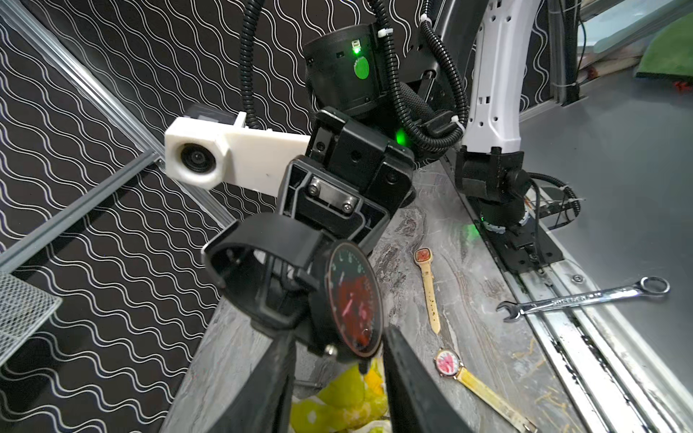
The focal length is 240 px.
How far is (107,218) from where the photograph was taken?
1.945ft

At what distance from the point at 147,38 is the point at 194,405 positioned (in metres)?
0.771

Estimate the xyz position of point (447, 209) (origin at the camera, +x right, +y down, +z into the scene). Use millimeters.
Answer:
(229, 8, 522)

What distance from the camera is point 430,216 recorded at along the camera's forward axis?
1.744 feet

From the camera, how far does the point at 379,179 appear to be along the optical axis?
0.132 m

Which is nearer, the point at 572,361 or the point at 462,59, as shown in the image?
the point at 462,59

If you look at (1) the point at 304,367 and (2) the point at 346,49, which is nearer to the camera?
(2) the point at 346,49

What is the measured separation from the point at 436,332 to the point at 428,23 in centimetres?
37.1

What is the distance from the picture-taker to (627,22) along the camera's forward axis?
0.508 m

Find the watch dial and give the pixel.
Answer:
(354, 300)

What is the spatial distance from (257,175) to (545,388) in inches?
14.55

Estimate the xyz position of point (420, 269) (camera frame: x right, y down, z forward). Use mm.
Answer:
(148, 113, 453)

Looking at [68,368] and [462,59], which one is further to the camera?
[68,368]

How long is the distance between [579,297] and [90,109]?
3.509 ft

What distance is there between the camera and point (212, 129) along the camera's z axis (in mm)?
138

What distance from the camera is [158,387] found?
56.0cm

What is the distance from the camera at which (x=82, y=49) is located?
0.594m

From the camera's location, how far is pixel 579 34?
0.518 meters
